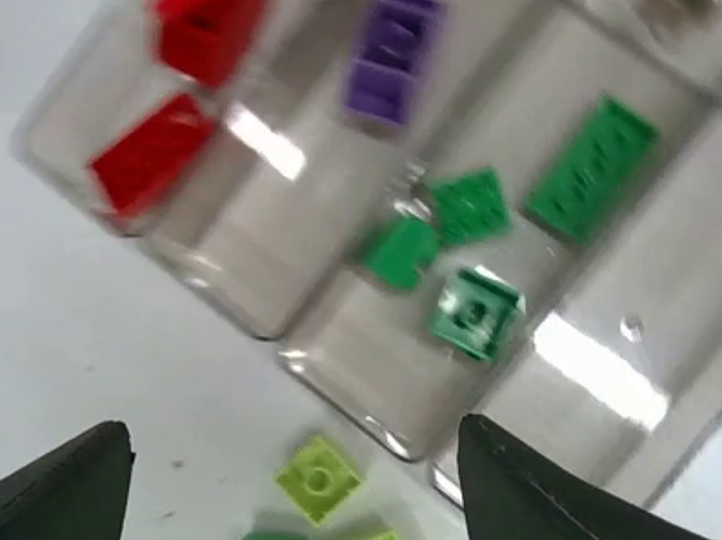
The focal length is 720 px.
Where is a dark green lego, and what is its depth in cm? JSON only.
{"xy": [579, 195], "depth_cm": 33.8}
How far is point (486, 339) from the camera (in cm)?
31.0
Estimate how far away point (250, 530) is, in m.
0.367
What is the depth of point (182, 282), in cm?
37.7
